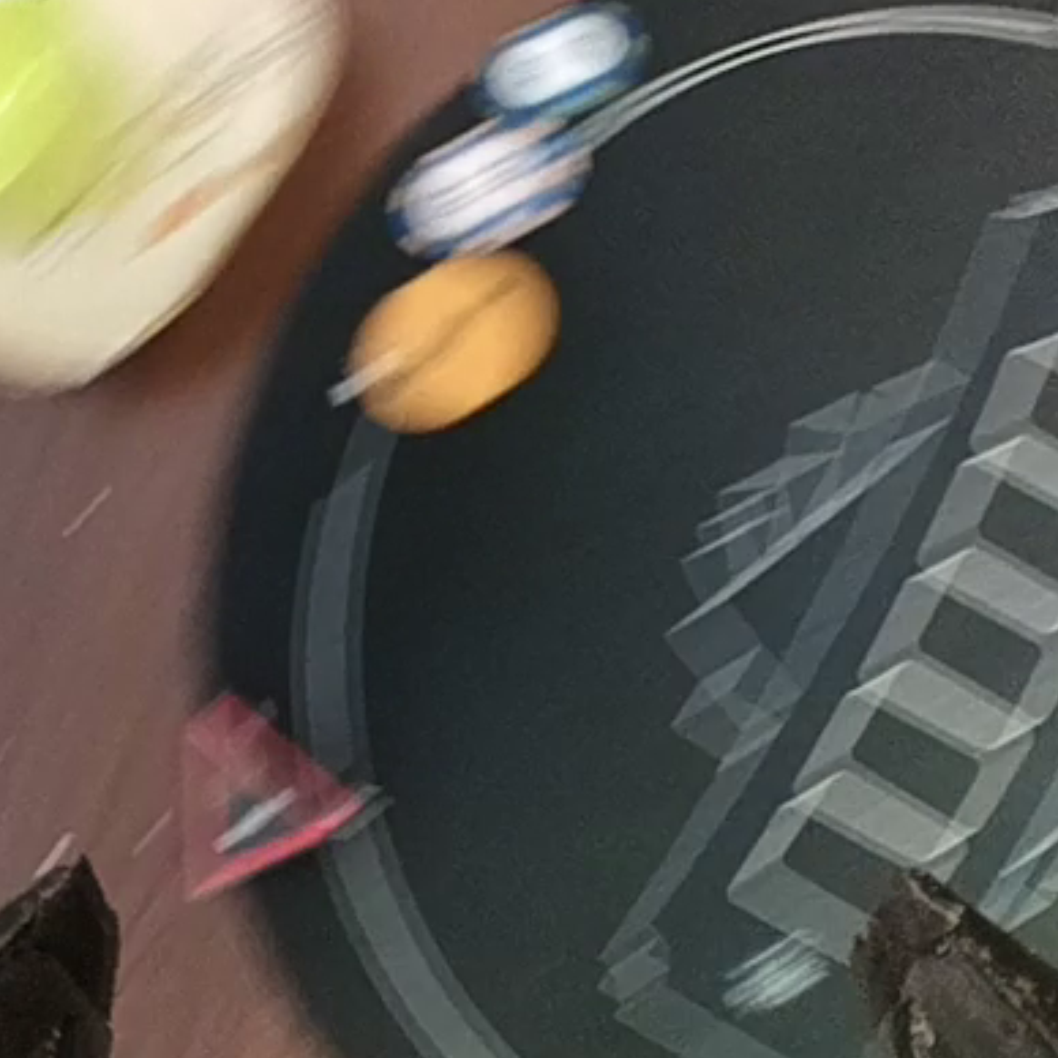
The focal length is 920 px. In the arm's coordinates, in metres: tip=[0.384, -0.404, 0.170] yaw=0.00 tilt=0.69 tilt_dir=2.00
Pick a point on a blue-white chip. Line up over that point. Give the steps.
Blue-white chip: pixel (576, 58)
Where the gripper would land: (675, 757)
Error right in the picture ~ -0.022 m
Error up in the picture ~ 0.217 m
Picture right, in the arm's axes = (cos(yaw), sin(yaw)) = (cos(0.00), sin(0.00)) = (1.000, 0.000)
Picture up, in the arm's axes = (-sin(yaw), cos(yaw)) = (0.000, 1.000)
Move = error right * picture right + error up * picture up = -0.022 * (1.000, 0.000) + 0.217 * (0.000, 1.000) = (-0.022, 0.217) m
Target = tip + move = (0.384, -0.404) + (-0.022, 0.217) = (0.362, -0.187) m
Length of the move = sqrt((-0.022)**2 + 0.217**2) = 0.218 m
Lined up before moving (within 0.02 m)? 0.218 >= 0.02, so no
